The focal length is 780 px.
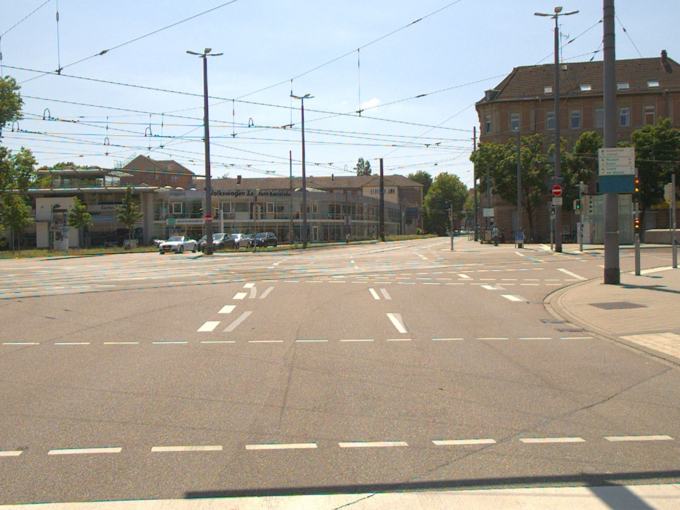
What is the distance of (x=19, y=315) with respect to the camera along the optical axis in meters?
14.8

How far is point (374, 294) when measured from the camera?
1980 cm

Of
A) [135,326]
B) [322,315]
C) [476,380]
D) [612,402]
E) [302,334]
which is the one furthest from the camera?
[322,315]

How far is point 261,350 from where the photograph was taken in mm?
10681

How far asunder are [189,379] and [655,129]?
77659 mm

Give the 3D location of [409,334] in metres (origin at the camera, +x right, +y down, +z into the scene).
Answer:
(1.08, 1.18, 12.28)

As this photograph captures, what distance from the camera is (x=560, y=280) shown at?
24.8m

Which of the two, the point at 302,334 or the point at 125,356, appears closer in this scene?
the point at 125,356

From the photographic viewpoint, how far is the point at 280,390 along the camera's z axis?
7.75m

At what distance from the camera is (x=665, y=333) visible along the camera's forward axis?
486 inches

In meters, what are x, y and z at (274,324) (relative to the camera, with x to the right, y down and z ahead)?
(-1.13, 1.15, 13.53)

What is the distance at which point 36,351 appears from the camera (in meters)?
10.4

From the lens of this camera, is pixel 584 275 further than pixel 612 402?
Yes

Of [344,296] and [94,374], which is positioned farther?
[344,296]

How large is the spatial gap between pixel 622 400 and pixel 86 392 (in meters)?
5.20

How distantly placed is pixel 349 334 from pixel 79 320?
17.0 ft

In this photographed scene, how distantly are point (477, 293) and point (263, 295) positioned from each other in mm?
5481

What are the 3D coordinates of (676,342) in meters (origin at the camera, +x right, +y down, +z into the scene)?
(4.84, 1.20, 11.44)

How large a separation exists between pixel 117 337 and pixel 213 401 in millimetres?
4968

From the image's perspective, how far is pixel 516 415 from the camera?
6.82 meters

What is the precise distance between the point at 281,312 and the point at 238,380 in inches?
282

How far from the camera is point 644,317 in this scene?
14.5 m

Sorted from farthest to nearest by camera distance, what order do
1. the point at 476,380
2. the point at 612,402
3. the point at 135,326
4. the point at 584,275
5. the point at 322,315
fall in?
the point at 584,275 → the point at 322,315 → the point at 135,326 → the point at 476,380 → the point at 612,402
